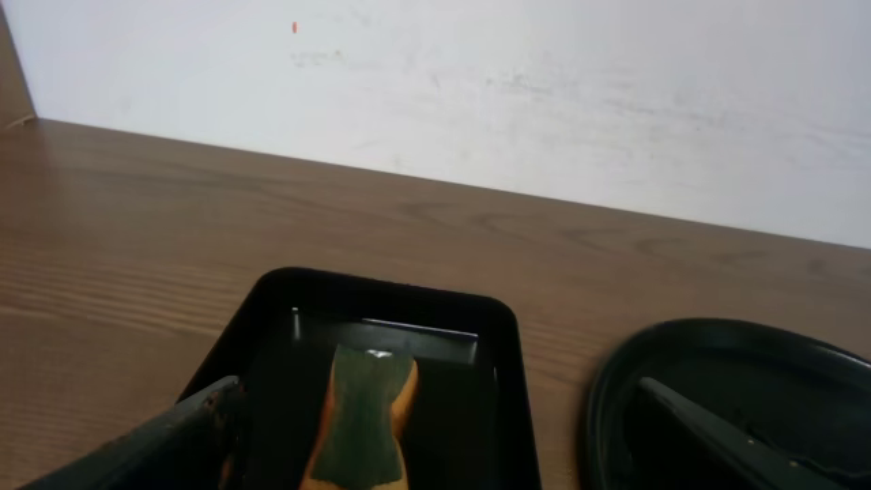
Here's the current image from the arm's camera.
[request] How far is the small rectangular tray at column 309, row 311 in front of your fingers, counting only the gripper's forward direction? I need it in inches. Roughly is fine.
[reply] about 9in
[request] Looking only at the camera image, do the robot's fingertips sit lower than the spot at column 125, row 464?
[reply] no
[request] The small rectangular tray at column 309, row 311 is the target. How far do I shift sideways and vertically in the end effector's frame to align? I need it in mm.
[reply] left: 102mm, then down: 126mm
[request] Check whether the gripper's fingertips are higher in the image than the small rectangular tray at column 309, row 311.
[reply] no
